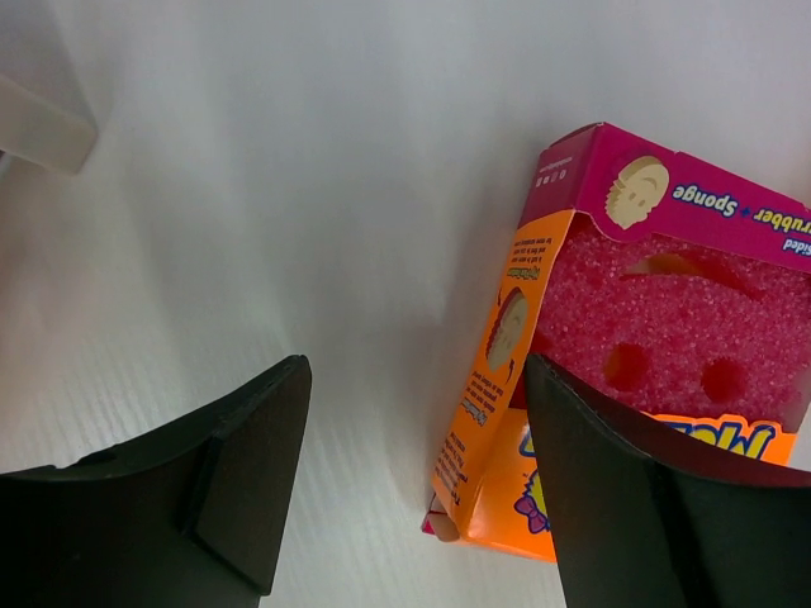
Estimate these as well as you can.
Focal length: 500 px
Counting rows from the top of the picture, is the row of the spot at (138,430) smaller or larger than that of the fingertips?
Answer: larger
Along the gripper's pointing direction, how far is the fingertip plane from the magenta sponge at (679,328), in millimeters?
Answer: 13 mm
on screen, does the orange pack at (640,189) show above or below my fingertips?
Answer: above
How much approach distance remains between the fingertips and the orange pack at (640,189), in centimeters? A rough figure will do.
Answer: 4 cm
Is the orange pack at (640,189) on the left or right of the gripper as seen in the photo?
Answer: right
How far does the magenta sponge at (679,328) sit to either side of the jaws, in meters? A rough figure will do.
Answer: right by 0.08 m
